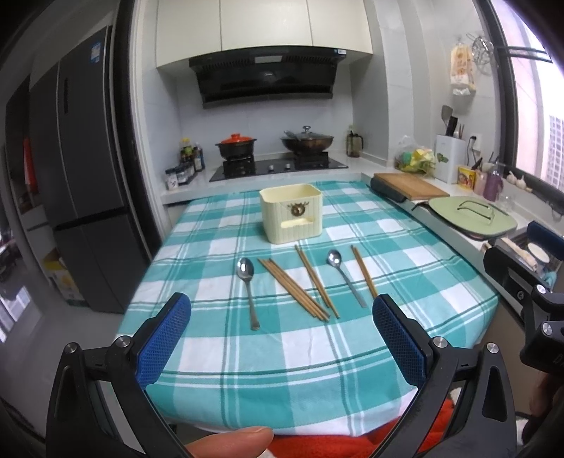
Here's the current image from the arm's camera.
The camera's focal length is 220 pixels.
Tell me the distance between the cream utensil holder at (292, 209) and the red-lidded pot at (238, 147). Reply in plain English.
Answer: Measured in 3D, the distance from the cream utensil holder at (292, 209) to the red-lidded pot at (238, 147) is 745 millimetres.
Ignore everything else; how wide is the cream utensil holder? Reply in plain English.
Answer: For the cream utensil holder, the width is 161 millimetres.
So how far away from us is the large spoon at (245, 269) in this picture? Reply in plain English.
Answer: Looking through the camera, the large spoon at (245, 269) is about 480 millimetres away.
